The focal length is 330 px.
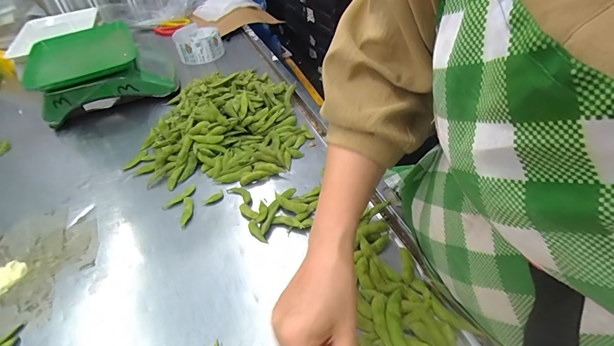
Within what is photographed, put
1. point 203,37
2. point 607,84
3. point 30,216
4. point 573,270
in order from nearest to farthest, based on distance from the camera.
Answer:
point 607,84
point 573,270
point 30,216
point 203,37

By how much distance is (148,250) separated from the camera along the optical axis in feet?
1.57

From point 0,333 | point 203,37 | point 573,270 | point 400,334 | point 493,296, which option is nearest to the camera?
point 573,270

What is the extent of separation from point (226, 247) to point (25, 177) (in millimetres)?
470

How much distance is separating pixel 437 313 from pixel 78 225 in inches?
21.12

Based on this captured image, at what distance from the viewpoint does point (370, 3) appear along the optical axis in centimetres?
31.6

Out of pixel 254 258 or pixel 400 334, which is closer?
pixel 400 334

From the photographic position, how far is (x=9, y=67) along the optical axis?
91.6 centimetres

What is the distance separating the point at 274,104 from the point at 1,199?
0.53 meters

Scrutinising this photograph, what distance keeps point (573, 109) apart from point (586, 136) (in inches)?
0.45

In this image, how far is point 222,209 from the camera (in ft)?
1.73

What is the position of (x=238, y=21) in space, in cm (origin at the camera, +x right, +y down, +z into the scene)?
(-23.0, -51.2, 112.0)

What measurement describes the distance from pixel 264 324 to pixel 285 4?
1.09 m

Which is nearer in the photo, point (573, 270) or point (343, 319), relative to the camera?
point (573, 270)

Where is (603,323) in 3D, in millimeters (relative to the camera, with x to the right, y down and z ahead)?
(184, 94, 206)

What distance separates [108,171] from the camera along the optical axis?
0.62 metres

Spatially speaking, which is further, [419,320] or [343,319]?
[419,320]

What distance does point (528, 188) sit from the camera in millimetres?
163

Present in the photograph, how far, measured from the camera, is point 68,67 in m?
0.72

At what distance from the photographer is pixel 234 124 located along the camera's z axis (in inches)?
24.66

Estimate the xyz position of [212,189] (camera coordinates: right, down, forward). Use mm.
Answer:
(-159, 27, 560)

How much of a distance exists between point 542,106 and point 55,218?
2.162 ft

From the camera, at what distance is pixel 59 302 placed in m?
0.43
